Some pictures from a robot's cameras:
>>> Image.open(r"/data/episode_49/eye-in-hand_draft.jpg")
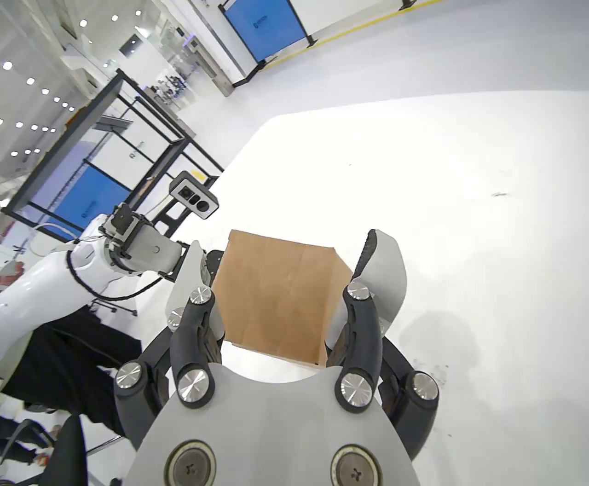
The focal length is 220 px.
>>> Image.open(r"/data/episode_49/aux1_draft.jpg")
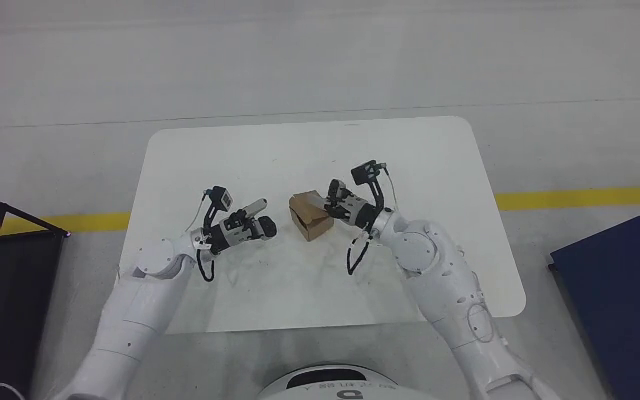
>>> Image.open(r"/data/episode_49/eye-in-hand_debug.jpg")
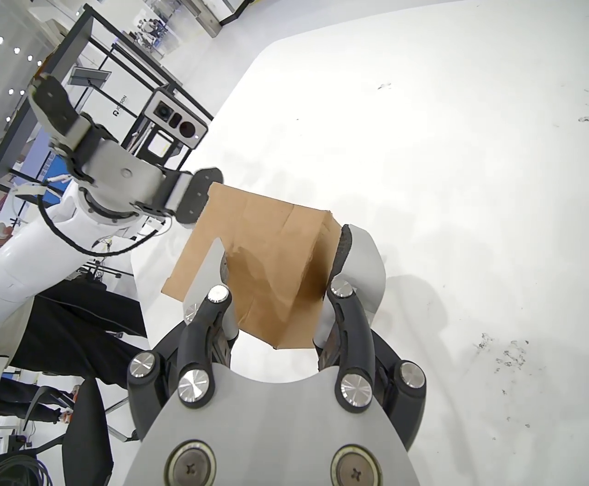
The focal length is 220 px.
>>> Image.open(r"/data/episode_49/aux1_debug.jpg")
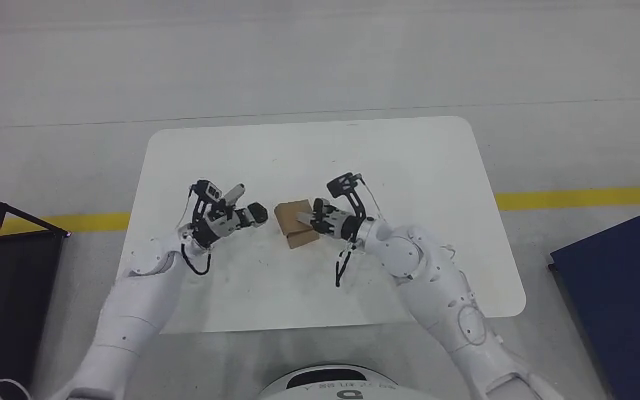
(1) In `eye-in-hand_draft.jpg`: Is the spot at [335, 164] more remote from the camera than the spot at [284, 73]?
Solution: No
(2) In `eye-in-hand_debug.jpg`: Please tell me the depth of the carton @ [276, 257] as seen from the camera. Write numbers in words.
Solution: Eleven centimetres
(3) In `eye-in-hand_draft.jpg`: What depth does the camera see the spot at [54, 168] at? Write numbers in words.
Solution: One hundred three centimetres
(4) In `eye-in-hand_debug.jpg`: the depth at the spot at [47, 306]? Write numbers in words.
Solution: Sixty-four centimetres
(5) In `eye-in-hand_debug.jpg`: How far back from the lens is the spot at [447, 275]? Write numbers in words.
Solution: Fourteen centimetres
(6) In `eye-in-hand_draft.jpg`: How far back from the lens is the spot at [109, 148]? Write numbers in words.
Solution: Three hundred twenty centimetres
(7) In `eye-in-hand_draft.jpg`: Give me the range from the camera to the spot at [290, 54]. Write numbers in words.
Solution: Three hundred twenty-four centimetres
